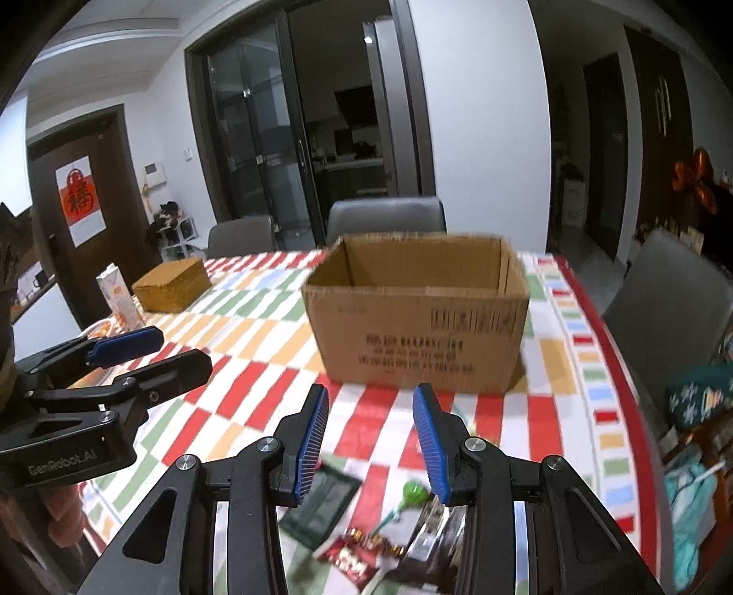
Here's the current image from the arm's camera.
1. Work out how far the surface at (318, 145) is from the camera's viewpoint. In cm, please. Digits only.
335
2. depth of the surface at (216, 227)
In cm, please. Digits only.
98
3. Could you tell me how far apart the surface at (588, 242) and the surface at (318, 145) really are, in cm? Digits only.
360
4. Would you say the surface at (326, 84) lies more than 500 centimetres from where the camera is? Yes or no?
No
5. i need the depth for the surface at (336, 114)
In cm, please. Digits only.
298
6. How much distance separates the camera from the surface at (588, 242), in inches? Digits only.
92
